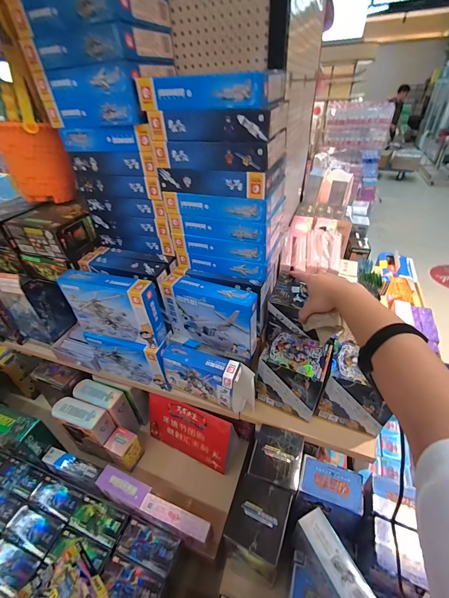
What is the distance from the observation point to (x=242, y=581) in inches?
25.77

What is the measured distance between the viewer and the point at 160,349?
0.62 meters

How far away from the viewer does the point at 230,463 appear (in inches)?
34.94

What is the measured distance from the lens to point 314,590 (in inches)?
21.37

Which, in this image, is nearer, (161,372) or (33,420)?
(161,372)

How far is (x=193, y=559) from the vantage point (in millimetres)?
835

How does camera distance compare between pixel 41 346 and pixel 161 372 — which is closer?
pixel 161 372

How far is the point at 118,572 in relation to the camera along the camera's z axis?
0.64 m

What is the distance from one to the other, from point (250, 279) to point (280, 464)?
383 mm

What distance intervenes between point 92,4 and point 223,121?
24.5 centimetres

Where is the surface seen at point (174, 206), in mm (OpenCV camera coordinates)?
(-100, -184, 547)

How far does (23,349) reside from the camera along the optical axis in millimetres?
868

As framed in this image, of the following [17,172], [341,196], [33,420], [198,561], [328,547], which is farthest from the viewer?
[341,196]

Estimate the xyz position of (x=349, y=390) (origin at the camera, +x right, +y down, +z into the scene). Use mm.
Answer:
(245, 180, 539)

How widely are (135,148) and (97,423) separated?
2.353ft

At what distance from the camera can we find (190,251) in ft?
1.95

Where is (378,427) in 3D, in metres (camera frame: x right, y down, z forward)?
(0.326, 0.272, 0.581)

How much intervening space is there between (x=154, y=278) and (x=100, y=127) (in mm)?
292

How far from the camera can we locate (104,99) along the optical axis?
47.0 centimetres

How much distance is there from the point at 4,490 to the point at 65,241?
2.471ft

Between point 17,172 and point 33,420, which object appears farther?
point 33,420

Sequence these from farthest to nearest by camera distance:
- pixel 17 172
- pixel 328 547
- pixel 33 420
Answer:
pixel 33 420
pixel 17 172
pixel 328 547

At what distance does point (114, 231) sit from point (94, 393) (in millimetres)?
505
